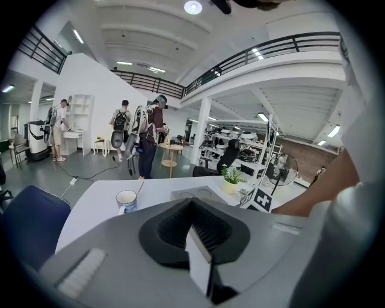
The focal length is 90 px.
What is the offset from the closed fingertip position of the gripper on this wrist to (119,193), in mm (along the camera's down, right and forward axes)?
(97, -282, 160)

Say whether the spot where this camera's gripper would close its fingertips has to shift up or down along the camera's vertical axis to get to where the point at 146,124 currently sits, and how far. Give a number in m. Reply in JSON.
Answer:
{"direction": "up", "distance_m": 0.493}

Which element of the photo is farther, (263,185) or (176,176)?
(263,185)

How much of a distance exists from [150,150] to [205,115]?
2210mm

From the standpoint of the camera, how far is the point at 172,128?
18.708ft

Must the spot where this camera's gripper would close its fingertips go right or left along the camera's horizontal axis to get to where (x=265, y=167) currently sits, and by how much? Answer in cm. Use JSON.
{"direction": "right", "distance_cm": 158.6}

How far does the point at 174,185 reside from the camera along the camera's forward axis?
577 mm

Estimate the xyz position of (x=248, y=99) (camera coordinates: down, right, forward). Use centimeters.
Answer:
(-185.4, 189.1, 253.4)

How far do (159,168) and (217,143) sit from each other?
1.976 m

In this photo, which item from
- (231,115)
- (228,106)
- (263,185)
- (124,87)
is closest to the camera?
(124,87)

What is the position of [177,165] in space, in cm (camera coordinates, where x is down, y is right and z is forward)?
(39.3, -46.6, 282.2)

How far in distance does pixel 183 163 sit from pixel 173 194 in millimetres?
2728

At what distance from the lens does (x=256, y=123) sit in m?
1.517

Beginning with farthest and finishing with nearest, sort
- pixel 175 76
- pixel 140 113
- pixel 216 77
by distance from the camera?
pixel 175 76 → pixel 216 77 → pixel 140 113

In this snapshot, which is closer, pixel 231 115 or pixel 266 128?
pixel 266 128

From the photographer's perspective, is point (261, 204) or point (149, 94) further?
point (149, 94)

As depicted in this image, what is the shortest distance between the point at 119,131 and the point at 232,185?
98.66 inches

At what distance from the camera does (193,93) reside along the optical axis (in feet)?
10.663

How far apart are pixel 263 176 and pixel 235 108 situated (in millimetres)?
3291

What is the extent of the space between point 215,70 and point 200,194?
3.928 m

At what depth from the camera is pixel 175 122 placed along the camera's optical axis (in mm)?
5653

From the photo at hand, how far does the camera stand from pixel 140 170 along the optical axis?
61.03 inches

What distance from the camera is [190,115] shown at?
5.960 m

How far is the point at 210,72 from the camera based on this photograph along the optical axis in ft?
9.243

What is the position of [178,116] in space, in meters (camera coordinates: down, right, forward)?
(-2.422, -0.926, 5.658)

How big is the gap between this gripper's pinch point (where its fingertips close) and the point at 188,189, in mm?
396

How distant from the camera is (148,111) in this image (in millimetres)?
1245
